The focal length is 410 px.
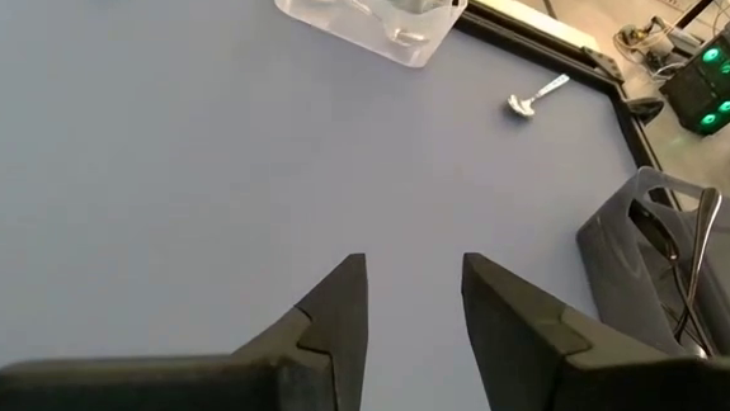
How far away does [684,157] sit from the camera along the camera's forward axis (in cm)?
253.8

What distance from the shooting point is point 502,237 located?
0.353 metres

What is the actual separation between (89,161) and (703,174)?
3.146 metres

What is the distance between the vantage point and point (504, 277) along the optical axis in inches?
3.51

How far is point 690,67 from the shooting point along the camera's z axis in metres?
2.950

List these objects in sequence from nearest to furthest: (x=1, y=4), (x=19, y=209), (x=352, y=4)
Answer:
(x=19, y=209) < (x=1, y=4) < (x=352, y=4)

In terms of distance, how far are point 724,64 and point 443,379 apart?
3.574 metres

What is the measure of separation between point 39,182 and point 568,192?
442 mm

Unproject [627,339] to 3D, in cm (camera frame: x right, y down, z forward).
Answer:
(4.2, 2.1, 6.4)

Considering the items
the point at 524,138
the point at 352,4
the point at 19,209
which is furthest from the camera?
the point at 524,138

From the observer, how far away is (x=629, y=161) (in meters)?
0.508

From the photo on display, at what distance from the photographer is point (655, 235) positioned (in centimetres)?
34.1

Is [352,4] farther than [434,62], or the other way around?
[434,62]

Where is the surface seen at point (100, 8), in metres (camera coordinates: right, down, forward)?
(-0.224, -0.167, 0.351)

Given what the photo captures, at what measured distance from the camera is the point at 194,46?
0.362 metres

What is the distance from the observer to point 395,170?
0.356m

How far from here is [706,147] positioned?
2.715 metres

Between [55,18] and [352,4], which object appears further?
[352,4]

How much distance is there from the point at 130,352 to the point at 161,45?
0.257 m

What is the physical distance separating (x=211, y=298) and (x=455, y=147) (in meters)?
0.264

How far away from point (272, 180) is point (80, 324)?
0.146 metres

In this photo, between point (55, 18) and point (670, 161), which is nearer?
point (55, 18)

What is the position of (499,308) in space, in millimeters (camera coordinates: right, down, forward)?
(26, 20, 80)
